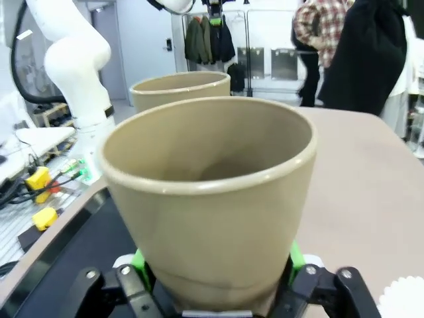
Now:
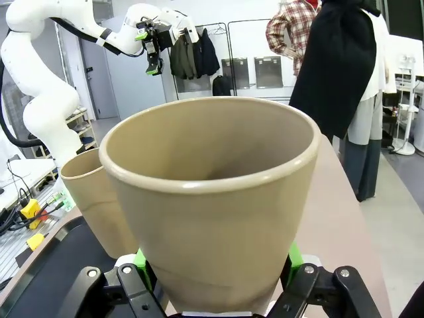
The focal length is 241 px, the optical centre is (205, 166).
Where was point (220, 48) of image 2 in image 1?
[237, 36]
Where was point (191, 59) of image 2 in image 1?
[207, 44]
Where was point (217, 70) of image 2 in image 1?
[232, 57]
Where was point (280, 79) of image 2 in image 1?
[295, 72]
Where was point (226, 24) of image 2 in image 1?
[245, 12]
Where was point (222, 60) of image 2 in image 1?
[238, 48]
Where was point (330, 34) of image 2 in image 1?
[366, 26]
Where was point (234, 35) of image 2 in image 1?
[252, 24]
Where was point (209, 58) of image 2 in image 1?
[226, 45]
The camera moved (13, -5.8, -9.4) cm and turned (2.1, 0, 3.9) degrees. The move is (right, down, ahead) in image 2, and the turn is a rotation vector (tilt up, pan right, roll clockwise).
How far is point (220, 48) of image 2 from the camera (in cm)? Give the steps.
Match in image 1: (237, 36)
Lens distortion: too large to triangulate
Depth ≈ 369.5 cm
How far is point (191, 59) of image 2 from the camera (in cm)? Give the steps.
Match in image 1: (207, 44)
Lens distortion: too large to triangulate
Depth ≈ 359.0 cm
